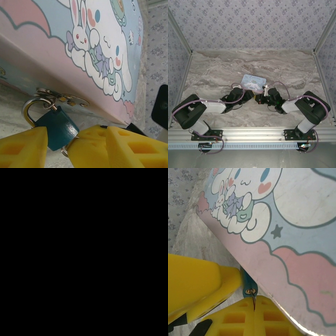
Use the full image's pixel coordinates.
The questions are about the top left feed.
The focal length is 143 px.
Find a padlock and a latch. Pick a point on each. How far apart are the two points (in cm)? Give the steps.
Padlock: pixel (57, 127), depth ≈ 9.0 cm
Latch: pixel (66, 99), depth ≈ 9.3 cm
Difference across the image ≈ 1.8 cm
Depth difference = 9.3 - 9.0 = 0.3 cm
Distance = sqrt(difference across the image^2 + depth difference^2) = sqrt(1.8^2 + 0.3^2) = 1.8 cm
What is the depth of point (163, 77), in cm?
58.4
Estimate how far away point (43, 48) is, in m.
0.057
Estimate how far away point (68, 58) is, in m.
0.069
